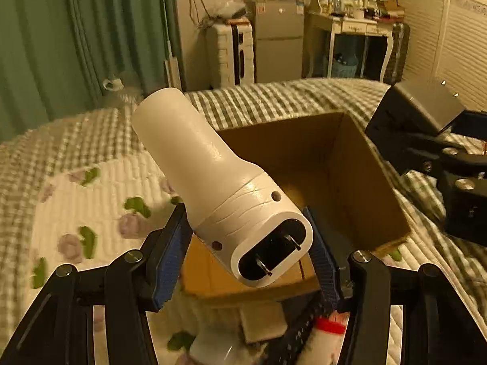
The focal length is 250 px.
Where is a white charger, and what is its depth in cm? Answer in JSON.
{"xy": [239, 212], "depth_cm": 9.0}
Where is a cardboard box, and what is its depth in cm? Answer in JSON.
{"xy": [319, 158], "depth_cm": 37.1}
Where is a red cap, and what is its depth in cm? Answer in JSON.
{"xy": [321, 323], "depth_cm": 19.9}
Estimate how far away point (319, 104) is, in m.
0.53
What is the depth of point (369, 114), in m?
0.43
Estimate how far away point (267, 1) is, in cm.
156.3
